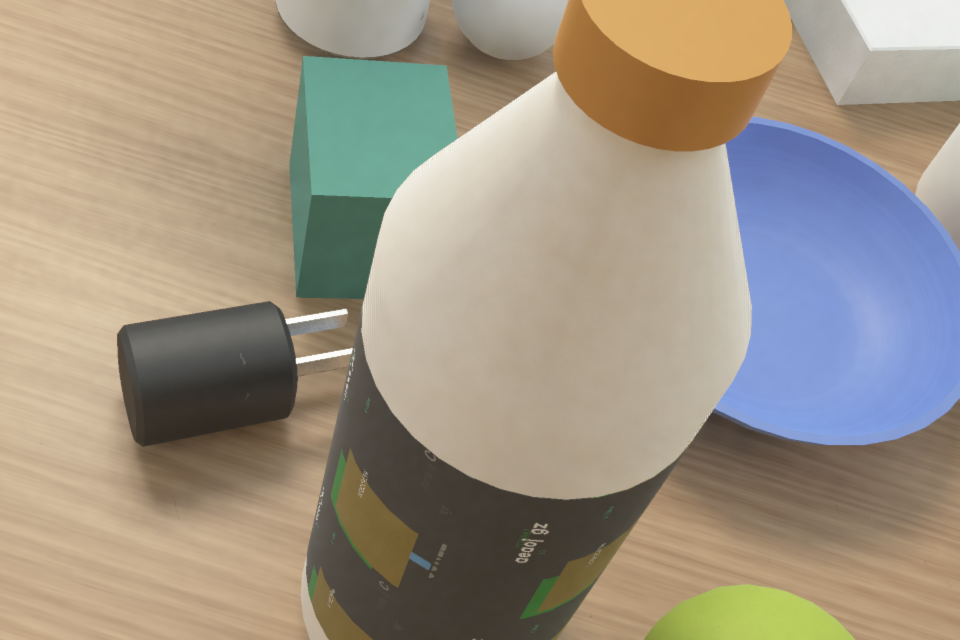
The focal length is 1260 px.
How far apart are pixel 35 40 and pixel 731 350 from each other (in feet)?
0.954

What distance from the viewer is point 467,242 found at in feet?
0.628

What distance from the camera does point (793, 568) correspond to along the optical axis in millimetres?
353

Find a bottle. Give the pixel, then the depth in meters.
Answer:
(543, 331), 0.189 meters

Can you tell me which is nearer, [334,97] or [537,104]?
[537,104]

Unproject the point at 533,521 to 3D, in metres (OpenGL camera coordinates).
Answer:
(0.009, -0.035, -0.219)

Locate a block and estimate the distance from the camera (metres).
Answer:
(357, 161), 0.344 metres

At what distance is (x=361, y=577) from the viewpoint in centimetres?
26.2

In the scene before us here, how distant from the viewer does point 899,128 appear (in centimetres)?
47.3

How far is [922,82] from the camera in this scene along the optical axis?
0.473 meters

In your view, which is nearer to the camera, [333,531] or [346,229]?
[333,531]

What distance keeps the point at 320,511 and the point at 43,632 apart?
78 mm

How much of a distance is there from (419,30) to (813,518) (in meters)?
0.211

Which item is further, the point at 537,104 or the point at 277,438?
the point at 277,438

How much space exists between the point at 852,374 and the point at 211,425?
0.198 metres

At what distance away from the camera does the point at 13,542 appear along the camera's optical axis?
0.311 meters

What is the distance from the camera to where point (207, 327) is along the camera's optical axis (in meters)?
0.320

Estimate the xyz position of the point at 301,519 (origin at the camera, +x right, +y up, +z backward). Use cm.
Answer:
(-4.7, -5.2, -33.0)

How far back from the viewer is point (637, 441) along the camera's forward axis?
0.200m
